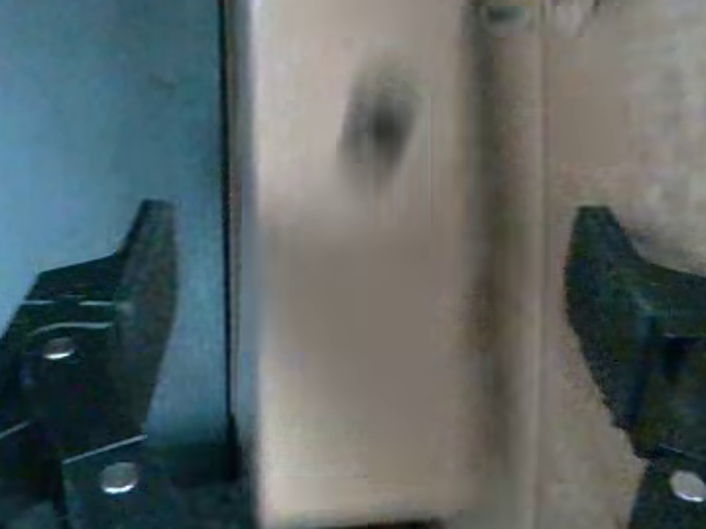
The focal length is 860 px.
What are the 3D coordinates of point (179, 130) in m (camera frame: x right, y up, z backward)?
(-0.063, 0.049, -0.308)

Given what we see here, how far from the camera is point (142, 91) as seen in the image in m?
0.30

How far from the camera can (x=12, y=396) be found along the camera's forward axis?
10.7 cm

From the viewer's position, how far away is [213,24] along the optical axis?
0.30 meters

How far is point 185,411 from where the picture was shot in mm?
327

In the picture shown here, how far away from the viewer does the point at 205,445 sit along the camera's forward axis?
328 millimetres

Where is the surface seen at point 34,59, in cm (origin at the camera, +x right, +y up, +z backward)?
(-11.1, 7.1, -29.0)

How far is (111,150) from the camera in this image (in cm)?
30.3

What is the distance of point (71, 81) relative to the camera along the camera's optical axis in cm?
29.4

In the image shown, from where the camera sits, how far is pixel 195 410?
1.073 feet

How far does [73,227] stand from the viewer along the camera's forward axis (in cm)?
30.5
